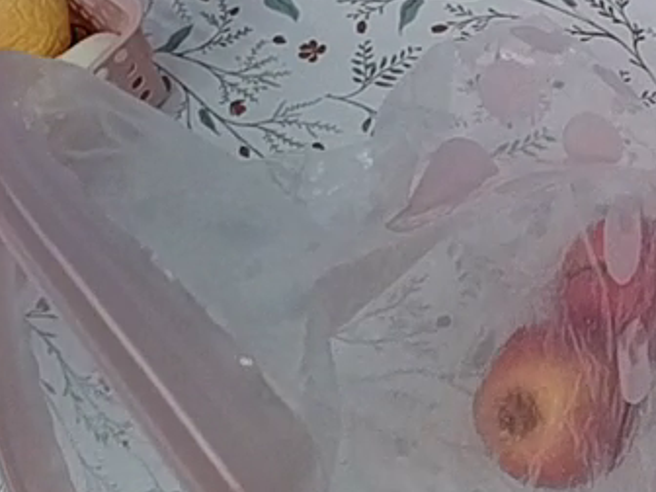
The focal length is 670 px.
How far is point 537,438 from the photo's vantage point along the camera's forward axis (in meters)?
0.29

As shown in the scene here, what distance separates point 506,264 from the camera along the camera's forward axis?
31.6 cm

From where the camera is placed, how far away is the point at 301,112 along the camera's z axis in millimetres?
399

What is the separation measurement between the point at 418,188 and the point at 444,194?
0.01m

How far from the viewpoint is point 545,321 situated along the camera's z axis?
299mm

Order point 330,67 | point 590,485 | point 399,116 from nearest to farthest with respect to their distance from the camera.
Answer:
1. point 590,485
2. point 399,116
3. point 330,67

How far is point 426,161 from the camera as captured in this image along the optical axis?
354 millimetres

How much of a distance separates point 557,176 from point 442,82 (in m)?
0.09

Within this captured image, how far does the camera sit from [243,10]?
16.82 inches

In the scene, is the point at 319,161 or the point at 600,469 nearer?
the point at 600,469

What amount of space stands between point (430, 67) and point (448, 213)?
0.353 ft

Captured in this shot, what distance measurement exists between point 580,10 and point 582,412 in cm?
26.5

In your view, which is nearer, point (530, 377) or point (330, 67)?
point (530, 377)

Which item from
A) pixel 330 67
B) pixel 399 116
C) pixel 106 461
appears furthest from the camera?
pixel 330 67

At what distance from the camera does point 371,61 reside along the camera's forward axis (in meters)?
0.41

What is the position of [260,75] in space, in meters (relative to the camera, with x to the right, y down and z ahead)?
(-0.042, -0.108, 0.410)

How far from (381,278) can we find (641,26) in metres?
0.25

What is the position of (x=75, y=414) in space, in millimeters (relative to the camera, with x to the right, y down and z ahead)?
(-142, 98, 353)

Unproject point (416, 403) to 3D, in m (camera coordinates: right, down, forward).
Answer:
(0.042, 0.073, 0.304)

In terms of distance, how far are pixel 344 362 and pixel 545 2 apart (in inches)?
10.67

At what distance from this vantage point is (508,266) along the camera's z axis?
31.5cm

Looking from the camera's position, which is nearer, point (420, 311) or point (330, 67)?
point (420, 311)

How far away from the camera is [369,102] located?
39.7cm
